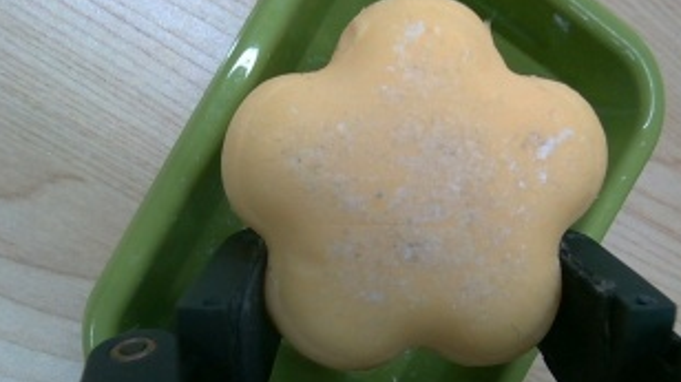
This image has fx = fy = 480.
Depth to the orange flower-shaped soap, please.
A: 6.9 centimetres
B: 4.2 centimetres
-> A: 6.9 centimetres
need width of the orange flower-shaped soap
A: 5.8 centimetres
B: 29.4 centimetres
C: 17.1 centimetres
D: 9.9 centimetres
-> A: 5.8 centimetres
